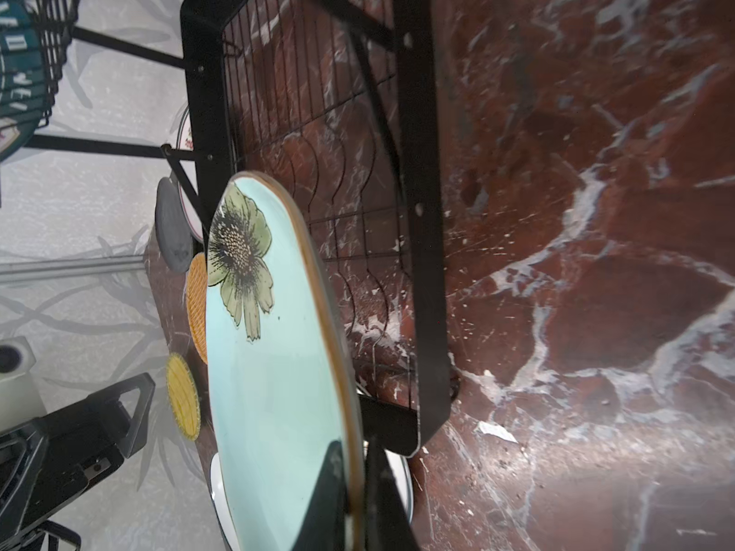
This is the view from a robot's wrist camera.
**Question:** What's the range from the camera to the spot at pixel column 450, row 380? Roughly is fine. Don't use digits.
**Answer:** Two hundred sixty-one millimetres

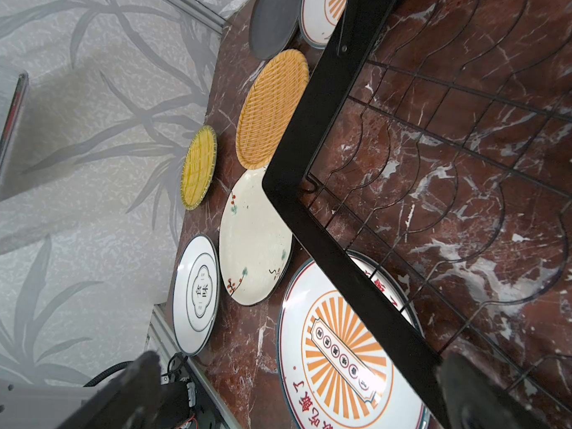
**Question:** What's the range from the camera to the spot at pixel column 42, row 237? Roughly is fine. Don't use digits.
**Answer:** Six hundred twenty-three millimetres

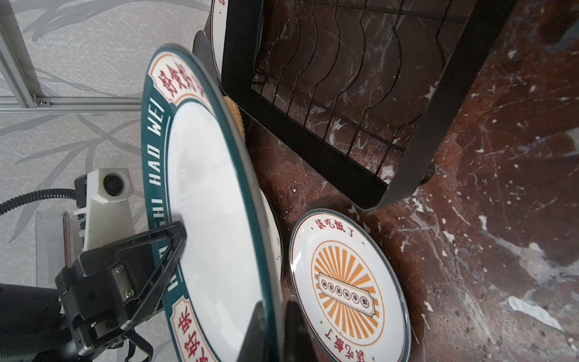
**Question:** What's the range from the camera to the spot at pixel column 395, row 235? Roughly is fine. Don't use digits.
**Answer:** Two hundred sixty-seven millimetres

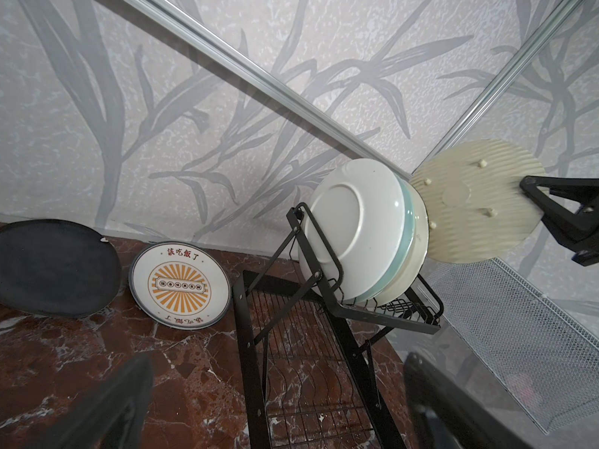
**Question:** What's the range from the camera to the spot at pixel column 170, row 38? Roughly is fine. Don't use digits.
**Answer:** Three hundred sixty-nine millimetres

